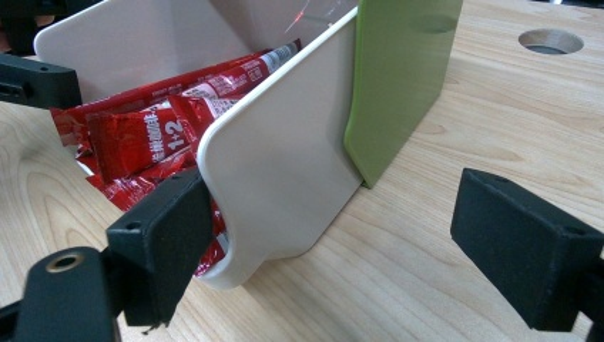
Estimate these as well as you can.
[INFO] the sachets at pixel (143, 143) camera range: 146 mm
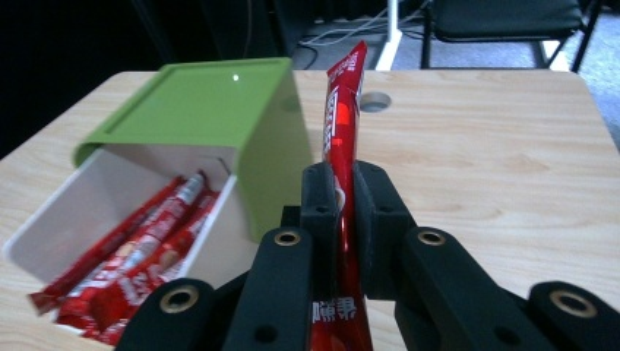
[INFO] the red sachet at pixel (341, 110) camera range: 143 mm
